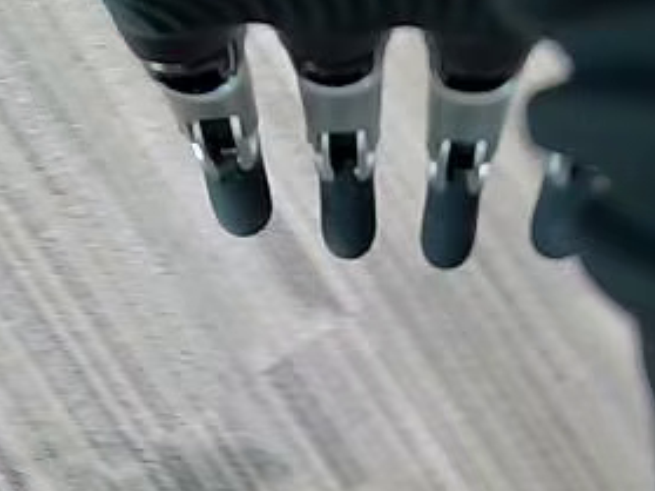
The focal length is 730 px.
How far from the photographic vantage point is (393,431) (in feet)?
1.744

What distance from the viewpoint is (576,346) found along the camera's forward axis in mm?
576

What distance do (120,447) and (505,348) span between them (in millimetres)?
287

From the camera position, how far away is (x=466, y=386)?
550 millimetres

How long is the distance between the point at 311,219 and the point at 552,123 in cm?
50.6

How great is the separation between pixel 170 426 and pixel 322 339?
120mm

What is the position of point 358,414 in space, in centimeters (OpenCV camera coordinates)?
(2.1, 12.4, 53.2)

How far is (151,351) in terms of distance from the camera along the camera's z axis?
0.524 metres

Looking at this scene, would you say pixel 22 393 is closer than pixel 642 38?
No

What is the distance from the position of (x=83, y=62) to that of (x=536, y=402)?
410 mm

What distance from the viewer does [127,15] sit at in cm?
9.9

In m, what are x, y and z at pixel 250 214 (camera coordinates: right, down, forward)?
(-0.020, -0.008, 0.212)

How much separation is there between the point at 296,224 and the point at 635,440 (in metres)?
0.323

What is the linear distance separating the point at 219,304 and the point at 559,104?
49.0cm

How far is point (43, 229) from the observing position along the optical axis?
21.11 inches

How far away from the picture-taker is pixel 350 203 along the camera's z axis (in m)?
0.199

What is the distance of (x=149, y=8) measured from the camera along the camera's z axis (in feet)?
0.297

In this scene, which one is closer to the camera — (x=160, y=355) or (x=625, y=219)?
(x=625, y=219)

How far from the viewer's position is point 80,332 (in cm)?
52.0

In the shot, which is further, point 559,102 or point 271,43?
point 271,43

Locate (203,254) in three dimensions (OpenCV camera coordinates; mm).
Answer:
(-85, 9, 549)
